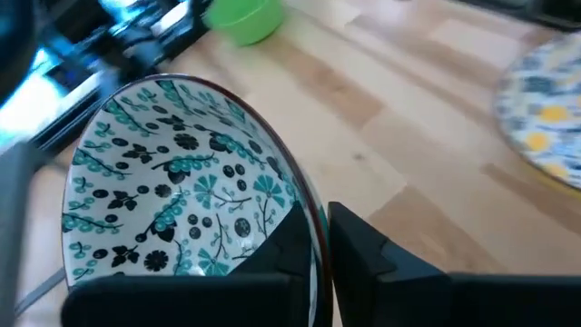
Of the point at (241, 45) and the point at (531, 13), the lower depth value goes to the point at (531, 13).
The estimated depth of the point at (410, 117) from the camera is 27cm.
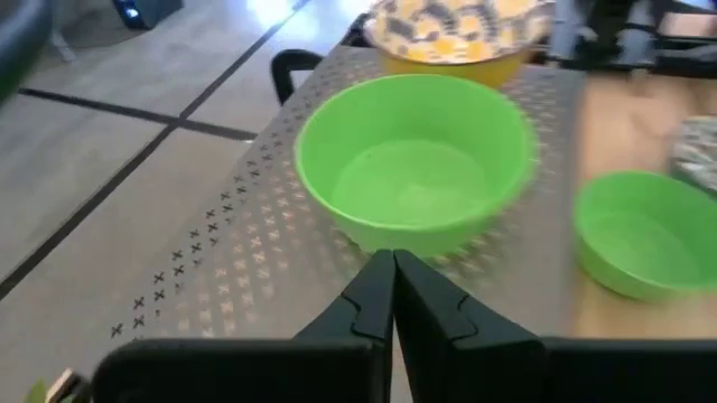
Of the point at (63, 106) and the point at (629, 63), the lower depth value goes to the point at (629, 63).
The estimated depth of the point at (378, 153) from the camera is 24cm.
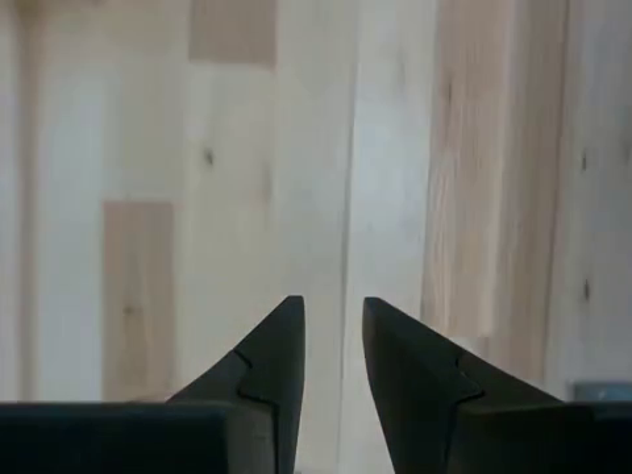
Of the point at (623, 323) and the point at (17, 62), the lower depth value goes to the point at (17, 62).
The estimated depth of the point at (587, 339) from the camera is 27cm.
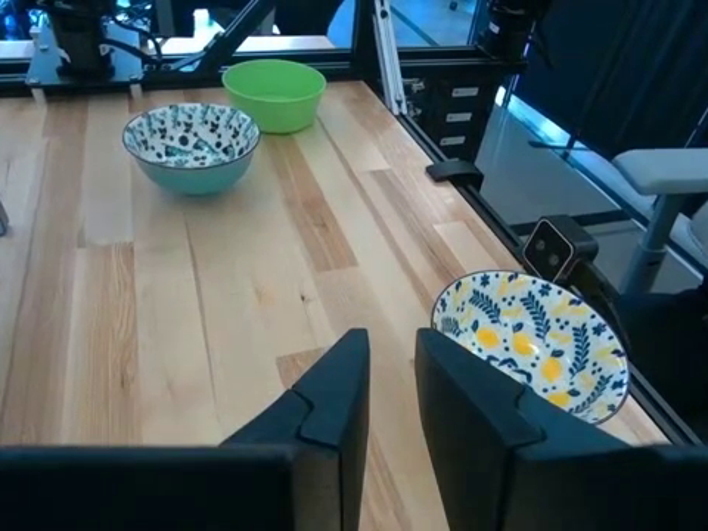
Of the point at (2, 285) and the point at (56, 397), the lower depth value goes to the point at (56, 397).
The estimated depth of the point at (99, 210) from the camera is 42cm.
